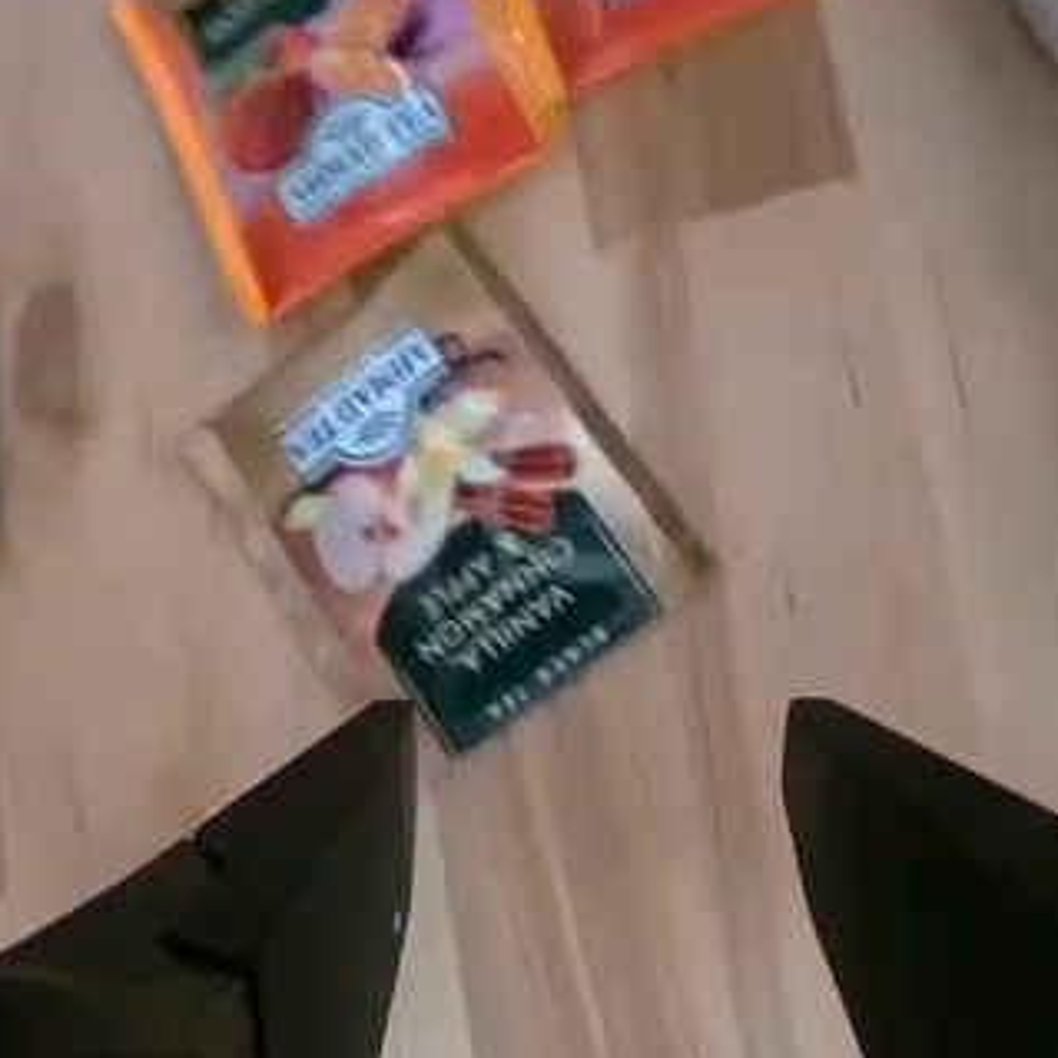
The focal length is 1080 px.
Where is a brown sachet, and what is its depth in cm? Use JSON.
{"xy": [472, 542], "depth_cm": 18.0}
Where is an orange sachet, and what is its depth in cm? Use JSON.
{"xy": [353, 87], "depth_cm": 19.0}
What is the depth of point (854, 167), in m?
0.169
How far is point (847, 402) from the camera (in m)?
0.167
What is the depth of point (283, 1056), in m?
0.063
